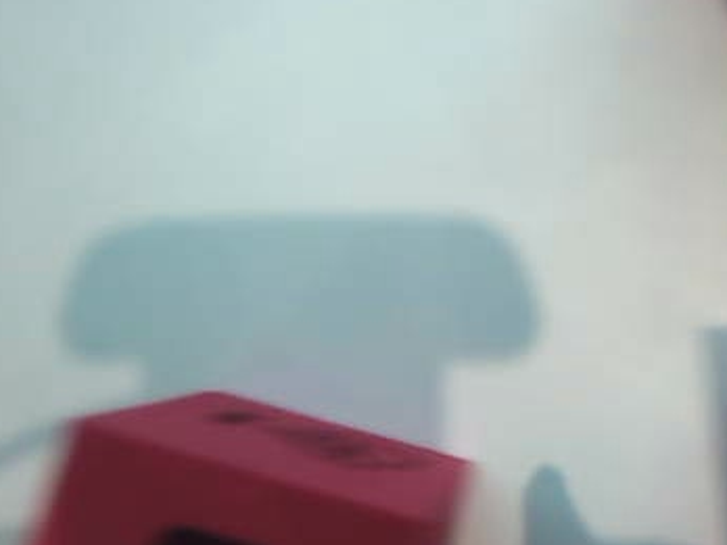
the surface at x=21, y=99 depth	7.6in.
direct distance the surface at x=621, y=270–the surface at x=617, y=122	1.1in.
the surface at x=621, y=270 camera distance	6.5in.
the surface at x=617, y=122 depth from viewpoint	6.6in.
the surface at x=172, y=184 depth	7.3in.
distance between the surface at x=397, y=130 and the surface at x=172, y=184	1.8in.
